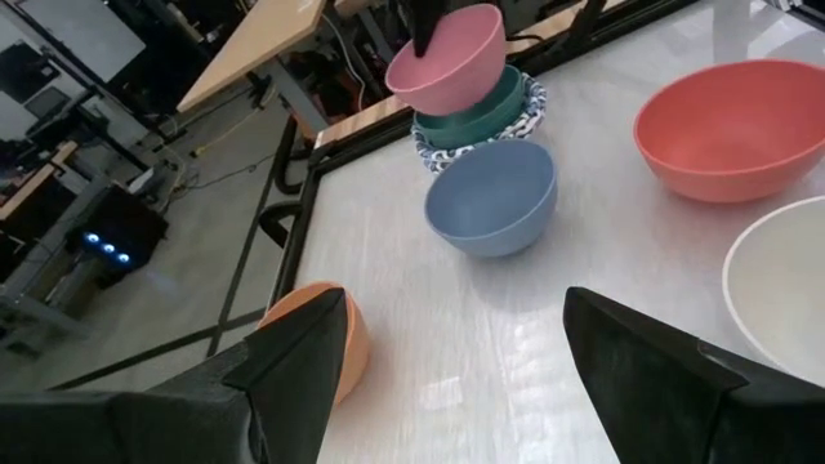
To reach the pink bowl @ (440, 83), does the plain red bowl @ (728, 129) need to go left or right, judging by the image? left
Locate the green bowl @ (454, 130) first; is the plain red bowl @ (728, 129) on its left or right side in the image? right
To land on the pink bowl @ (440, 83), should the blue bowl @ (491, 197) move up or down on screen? up
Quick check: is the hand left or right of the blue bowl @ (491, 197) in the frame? left
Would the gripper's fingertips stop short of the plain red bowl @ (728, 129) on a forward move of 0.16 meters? yes
